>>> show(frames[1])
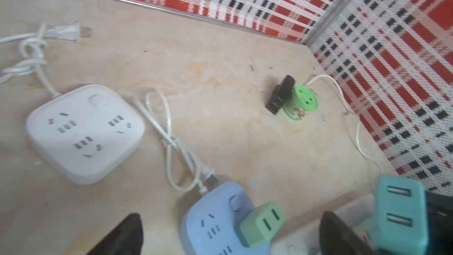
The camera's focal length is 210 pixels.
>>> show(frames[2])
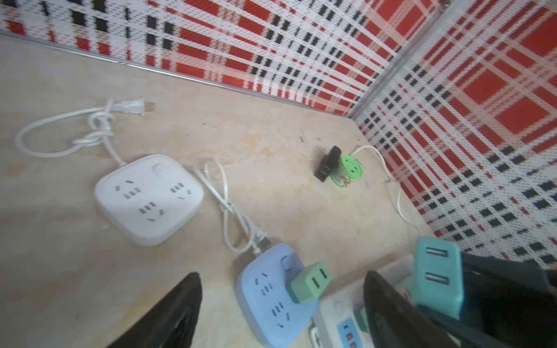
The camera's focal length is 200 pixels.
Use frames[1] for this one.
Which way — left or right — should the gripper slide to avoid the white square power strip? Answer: right
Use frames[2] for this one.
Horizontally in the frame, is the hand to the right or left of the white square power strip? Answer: right
